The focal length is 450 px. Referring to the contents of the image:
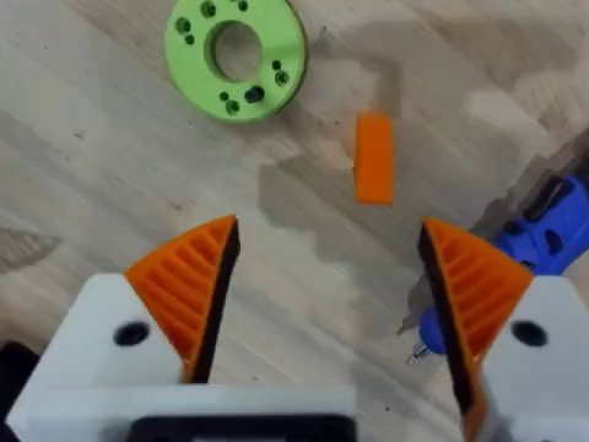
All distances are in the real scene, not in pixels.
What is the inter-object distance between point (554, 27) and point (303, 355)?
1.001 feet

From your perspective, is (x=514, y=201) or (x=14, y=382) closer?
(x=514, y=201)

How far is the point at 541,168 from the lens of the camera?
30.8cm

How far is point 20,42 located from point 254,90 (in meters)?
0.172

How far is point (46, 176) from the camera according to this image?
0.351 m

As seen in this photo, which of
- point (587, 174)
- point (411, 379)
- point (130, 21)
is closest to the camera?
point (587, 174)

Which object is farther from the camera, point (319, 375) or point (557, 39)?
point (319, 375)

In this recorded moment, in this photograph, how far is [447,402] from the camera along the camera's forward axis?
1.258 ft

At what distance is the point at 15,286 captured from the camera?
38.9 centimetres

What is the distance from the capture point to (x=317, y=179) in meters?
0.329

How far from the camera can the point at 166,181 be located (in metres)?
0.342

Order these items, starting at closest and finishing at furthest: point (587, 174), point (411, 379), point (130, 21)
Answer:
1. point (587, 174)
2. point (130, 21)
3. point (411, 379)

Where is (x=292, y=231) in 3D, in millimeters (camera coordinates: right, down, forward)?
(-1, 8, 344)

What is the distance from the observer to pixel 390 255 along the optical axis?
34.3 centimetres

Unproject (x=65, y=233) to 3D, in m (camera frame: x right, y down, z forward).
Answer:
(-0.181, 0.010, 0.366)

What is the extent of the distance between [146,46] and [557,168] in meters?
0.298

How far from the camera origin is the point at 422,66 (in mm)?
294

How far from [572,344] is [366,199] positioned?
0.150 meters

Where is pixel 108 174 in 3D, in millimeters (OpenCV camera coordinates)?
(-139, -35, 345)

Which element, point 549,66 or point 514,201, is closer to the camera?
point 549,66

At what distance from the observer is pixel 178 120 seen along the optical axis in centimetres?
32.5

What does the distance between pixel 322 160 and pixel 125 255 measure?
6.95 inches

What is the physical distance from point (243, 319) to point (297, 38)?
223 mm
